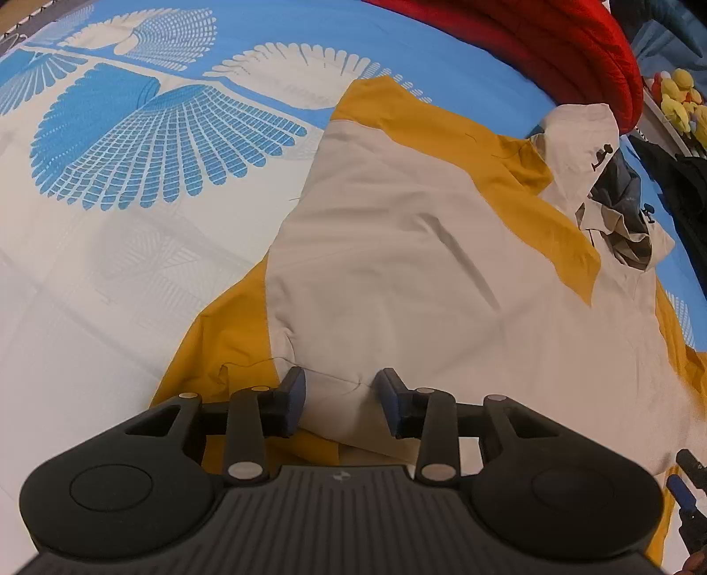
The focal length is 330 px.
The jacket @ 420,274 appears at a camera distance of 7.6 in.
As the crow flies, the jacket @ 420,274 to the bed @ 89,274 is 8.0 in.
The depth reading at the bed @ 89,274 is 6.0 in.
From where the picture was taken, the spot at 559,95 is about 16.6 in away.
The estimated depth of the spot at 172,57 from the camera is 9.4 in.
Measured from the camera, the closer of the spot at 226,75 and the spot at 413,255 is the spot at 413,255.
